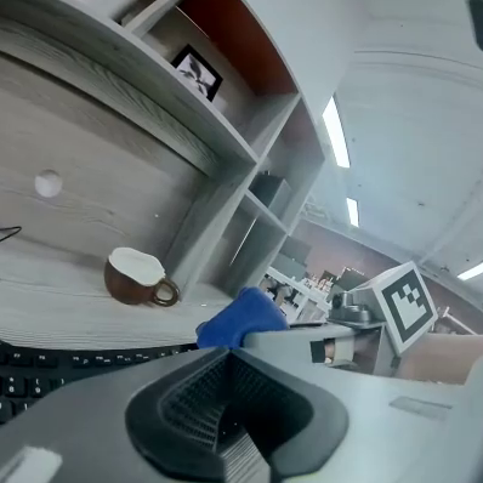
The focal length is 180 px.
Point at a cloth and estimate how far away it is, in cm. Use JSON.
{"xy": [250, 312], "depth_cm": 19.1}
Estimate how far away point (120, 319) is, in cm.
23.6
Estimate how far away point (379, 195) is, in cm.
267.5
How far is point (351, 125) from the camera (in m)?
1.77
